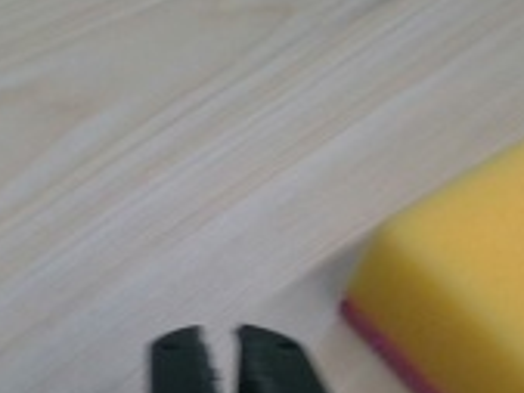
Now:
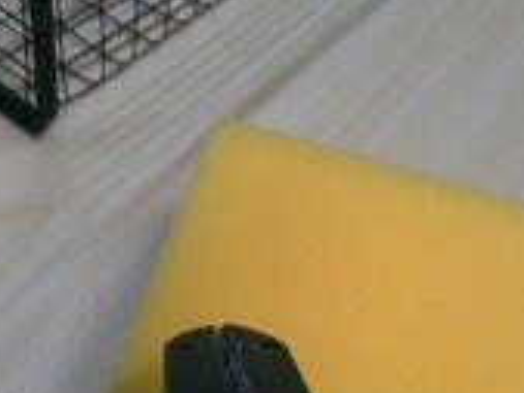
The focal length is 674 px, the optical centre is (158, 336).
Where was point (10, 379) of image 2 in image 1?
[265, 109]
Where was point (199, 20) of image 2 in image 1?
out of view
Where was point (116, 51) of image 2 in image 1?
out of view
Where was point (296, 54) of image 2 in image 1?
out of view
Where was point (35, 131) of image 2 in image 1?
out of view
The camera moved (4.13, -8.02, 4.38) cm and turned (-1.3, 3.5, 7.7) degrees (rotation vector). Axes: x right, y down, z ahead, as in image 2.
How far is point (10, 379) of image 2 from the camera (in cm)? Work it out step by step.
In image 1: (265, 109)
Lens distortion: small
Corrected for the turn = (265, 109) rotated by (1.3, -3.5, -7.7) degrees = (192, 84)
Shift in y = 84 - 379 = -295 px
Pixels from centre = 84 - 336 = -252 px
Depth = (focal length * move down - pixels from centre * move ahead) / shift = (674 * (-8.02) - (-252) * 4.38) / (-295) = (-5405.48 - (-1103.76)) / (-295) = -4301.72 / (-295) = 14.6 cm
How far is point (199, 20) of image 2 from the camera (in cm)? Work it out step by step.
In image 1: out of view, so can't triangulate
Estimated depth: about 20.9 cm
